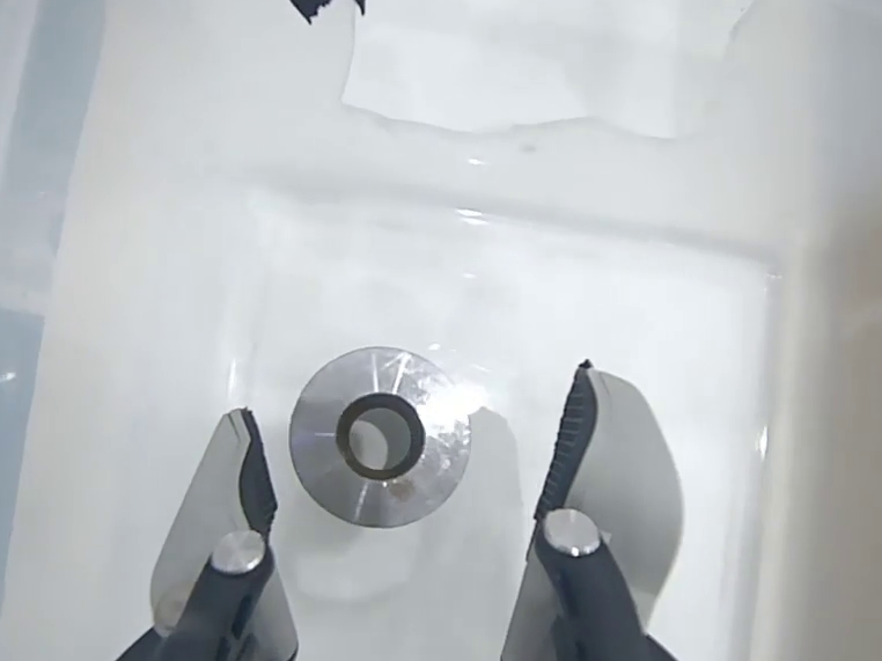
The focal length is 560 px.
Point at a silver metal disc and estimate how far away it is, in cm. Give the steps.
Pixel: (382, 455)
Edges: (288, 429), (469, 445)
Apparent span = √((469 - 288)² + (445 - 429)²) = 182 px
Physical span ≈ 3.8 cm
Depth = focal length × physical span / apparent span = 560 × 3.8 / 182 = 11.7 cm
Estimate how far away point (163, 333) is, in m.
0.160
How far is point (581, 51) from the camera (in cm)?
10.3
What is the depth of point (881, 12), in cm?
8.2
